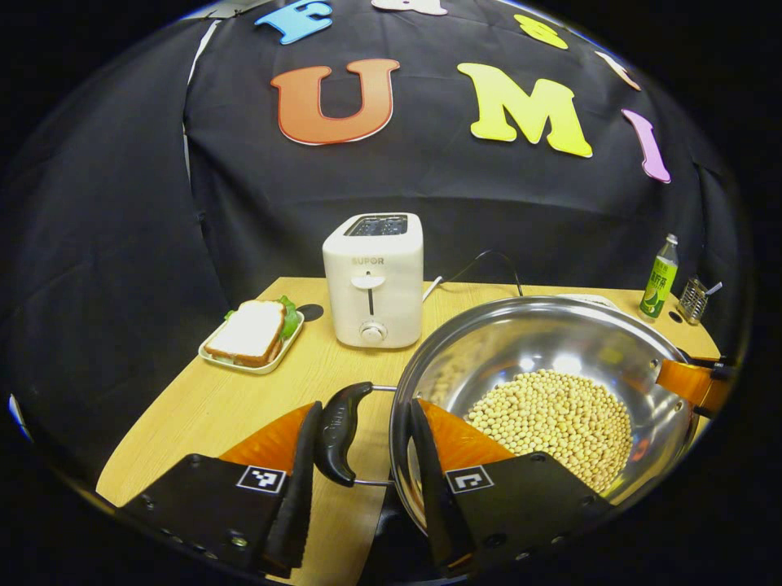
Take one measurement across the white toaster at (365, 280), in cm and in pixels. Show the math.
Physical size ≈ 10.8 cm
Edges: (327, 280), (422, 280)
Size in the image = 422 - 327 = 95 px
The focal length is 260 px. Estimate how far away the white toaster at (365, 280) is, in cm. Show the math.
Depth = focal length * physical size / size in the image = 260 * 10.8 / 95 = 29.6 cm
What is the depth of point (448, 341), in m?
0.194
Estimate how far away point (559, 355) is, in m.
0.207
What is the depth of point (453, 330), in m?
0.199
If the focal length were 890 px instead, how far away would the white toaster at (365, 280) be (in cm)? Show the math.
Depth = focal length * physical size / size in the image = 890 * 10.8 / 95 = 101.2 cm
